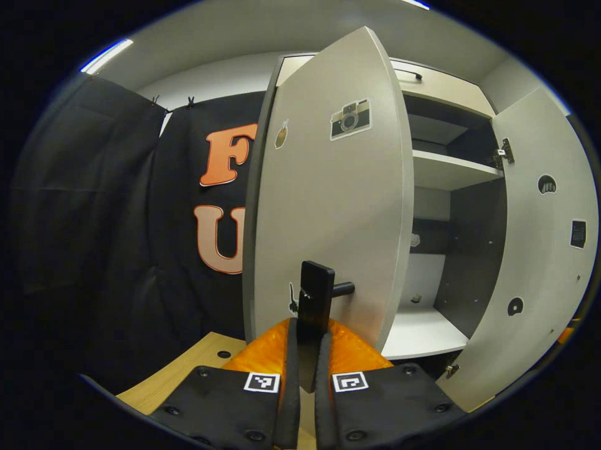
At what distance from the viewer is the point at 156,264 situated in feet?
2.37

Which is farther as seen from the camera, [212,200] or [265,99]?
[212,200]

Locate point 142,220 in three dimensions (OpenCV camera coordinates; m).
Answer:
(-0.689, -0.026, 0.674)

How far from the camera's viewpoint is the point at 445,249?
1.580 feet

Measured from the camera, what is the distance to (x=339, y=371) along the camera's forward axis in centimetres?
6.6

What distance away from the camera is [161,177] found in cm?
73.4

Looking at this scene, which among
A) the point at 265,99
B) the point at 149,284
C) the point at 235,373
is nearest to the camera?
the point at 235,373

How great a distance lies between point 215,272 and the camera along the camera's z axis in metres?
0.79

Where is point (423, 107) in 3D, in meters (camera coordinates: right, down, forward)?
(0.264, -0.290, 0.300)

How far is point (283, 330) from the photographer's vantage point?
4.43 inches

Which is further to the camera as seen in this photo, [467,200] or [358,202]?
[467,200]

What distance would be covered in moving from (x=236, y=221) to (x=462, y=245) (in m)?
0.77

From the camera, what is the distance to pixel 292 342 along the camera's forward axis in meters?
0.10

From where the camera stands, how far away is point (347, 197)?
0.488 feet

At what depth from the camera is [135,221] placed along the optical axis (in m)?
0.64

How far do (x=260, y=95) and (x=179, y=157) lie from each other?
0.51m

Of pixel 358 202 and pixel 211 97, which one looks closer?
pixel 358 202

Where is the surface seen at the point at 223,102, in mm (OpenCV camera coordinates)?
(-392, -703, 774)

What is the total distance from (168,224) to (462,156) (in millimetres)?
1134

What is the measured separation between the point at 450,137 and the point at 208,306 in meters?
1.22

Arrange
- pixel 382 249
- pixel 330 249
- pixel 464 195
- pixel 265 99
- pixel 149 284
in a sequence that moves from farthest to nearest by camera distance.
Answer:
pixel 149 284 → pixel 464 195 → pixel 265 99 → pixel 330 249 → pixel 382 249

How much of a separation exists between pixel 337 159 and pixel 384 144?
0.156 feet

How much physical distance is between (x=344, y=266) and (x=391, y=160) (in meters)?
0.09
